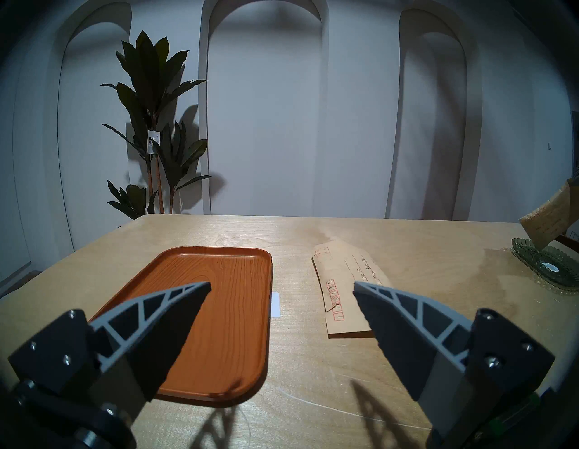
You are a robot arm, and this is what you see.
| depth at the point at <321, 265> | 0.293 meters |
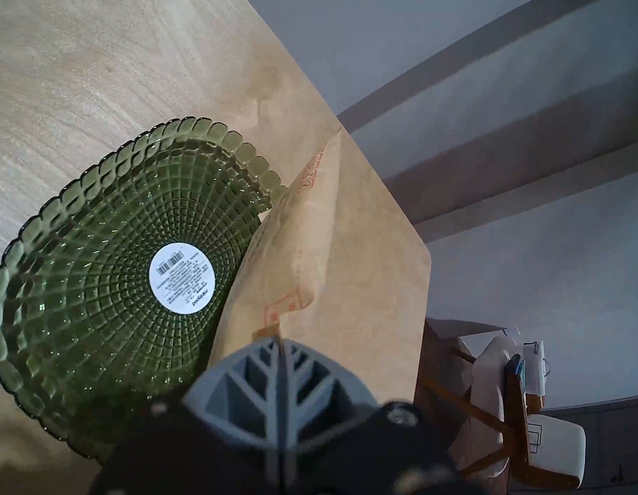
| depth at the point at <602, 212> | 1.367 meters |
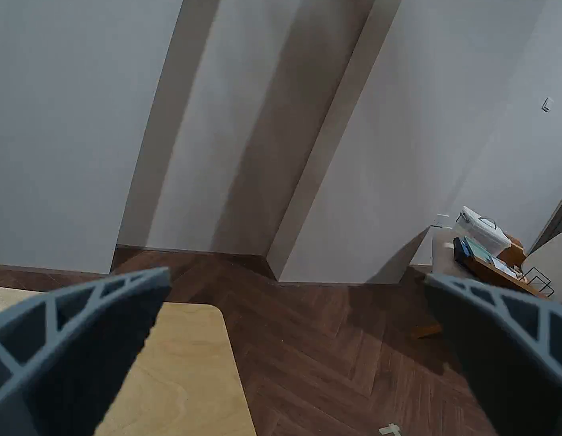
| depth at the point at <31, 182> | 1.284 meters |
